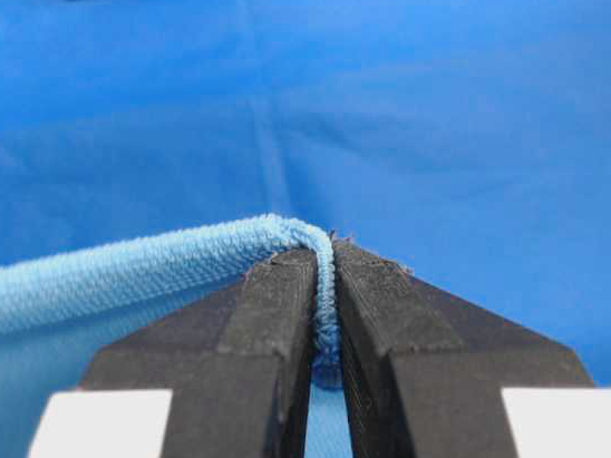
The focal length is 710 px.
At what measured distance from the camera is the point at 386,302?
0.343 feet

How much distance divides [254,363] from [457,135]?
312mm

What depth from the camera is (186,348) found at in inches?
3.35

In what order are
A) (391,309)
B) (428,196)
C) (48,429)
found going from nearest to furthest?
(48,429)
(391,309)
(428,196)

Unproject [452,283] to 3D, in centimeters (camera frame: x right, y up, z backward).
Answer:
(6.8, -2.5, -33.2)

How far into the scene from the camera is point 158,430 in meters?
0.07

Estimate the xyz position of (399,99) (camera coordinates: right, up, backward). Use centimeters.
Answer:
(5.1, 7.1, -38.9)

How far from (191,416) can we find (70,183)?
328 mm

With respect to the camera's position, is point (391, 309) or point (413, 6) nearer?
point (391, 309)

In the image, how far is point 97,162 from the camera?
0.38 m

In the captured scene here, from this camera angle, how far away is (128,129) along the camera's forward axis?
0.39 m

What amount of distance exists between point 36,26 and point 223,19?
117mm

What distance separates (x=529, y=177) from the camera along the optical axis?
359mm

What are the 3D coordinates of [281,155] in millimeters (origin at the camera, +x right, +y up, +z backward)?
(-13, 39, -375)

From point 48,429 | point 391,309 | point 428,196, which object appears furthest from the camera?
point 428,196

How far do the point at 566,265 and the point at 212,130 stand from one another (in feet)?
0.64

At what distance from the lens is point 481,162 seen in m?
0.36

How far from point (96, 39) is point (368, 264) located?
0.35 m

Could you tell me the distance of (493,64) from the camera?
0.40 metres

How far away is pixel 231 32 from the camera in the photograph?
0.42m

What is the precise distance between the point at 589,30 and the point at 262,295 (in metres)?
0.37

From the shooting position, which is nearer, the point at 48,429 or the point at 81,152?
the point at 48,429

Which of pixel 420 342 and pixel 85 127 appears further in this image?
pixel 85 127
